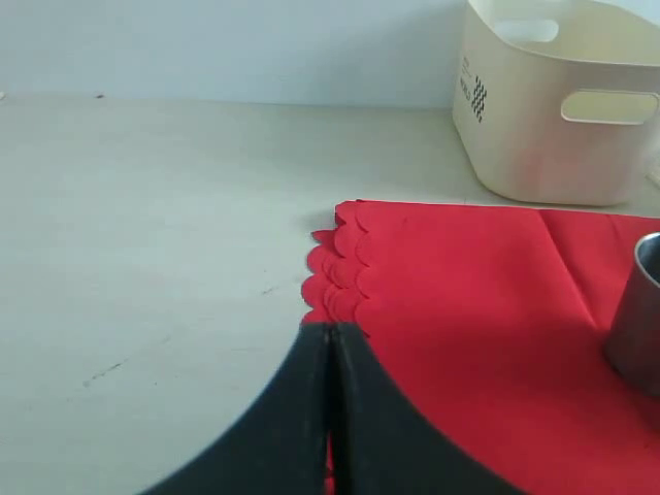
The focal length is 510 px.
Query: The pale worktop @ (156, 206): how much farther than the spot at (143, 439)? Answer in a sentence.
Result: The pale worktop @ (156, 206) sits 18.3 cm further back.
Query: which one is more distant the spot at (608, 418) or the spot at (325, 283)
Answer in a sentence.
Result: The spot at (325, 283) is more distant.
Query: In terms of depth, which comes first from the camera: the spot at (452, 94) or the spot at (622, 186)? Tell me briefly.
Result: Closer: the spot at (622, 186)
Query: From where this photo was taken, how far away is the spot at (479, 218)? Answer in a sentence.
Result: That's 45.1 cm.
